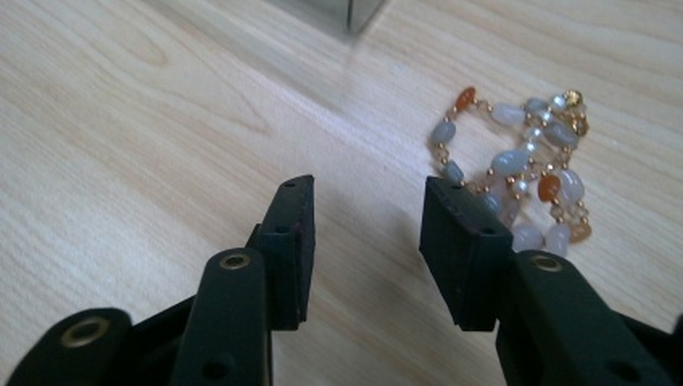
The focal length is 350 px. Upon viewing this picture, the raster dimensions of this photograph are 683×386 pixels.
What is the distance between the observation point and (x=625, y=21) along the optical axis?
0.140 m

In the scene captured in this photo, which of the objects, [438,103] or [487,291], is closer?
[487,291]

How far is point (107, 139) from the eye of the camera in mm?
120

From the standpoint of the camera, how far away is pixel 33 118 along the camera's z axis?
12.2 centimetres

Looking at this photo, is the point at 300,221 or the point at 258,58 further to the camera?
the point at 258,58

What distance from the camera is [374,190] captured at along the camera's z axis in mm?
118

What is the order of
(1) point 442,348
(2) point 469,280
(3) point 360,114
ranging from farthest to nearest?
1. (3) point 360,114
2. (1) point 442,348
3. (2) point 469,280

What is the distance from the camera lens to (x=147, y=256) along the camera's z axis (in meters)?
0.110

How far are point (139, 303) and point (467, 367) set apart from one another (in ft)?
0.331

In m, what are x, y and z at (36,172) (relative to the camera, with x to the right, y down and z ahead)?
(-0.102, -0.007, 0.116)

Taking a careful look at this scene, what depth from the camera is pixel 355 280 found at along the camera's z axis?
0.360ft

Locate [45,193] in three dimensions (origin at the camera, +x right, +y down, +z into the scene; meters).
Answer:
(-0.097, 0.000, 0.114)

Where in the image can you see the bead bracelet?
(522, 169)

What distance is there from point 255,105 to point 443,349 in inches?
4.02

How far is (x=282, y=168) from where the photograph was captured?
0.391 ft

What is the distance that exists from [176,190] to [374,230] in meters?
0.067

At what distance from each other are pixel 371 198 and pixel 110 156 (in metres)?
0.090

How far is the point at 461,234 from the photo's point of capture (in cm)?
7.3
